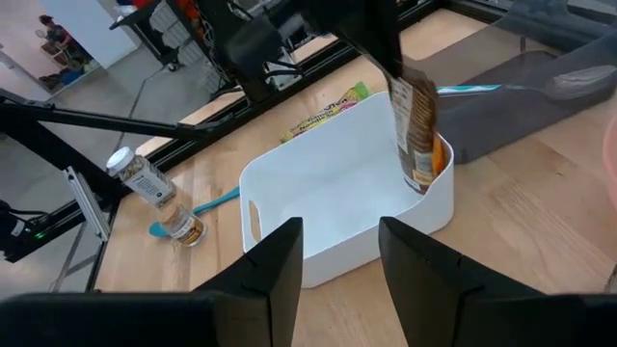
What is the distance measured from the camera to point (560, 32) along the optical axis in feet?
1.128

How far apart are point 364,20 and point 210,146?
46.2 cm

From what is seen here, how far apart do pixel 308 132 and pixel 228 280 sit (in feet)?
0.968

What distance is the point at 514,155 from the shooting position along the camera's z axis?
1.004 feet

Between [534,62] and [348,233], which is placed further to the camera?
[534,62]

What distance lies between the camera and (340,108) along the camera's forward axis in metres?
0.432

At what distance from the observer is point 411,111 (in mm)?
232

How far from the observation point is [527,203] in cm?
27.0

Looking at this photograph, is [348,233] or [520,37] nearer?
[348,233]

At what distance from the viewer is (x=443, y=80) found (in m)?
0.396

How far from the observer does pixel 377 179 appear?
36.3 centimetres

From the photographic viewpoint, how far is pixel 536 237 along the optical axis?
24.9 centimetres

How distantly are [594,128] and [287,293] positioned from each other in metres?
0.352

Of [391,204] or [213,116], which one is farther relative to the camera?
[213,116]

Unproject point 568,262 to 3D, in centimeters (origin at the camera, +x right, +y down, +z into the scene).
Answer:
(19.3, 6.5, 22.9)

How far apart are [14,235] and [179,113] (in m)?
2.526

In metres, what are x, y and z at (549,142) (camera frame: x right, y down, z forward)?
(0.233, -0.032, 0.297)

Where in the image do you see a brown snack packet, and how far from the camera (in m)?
(419, 136), 0.236 m
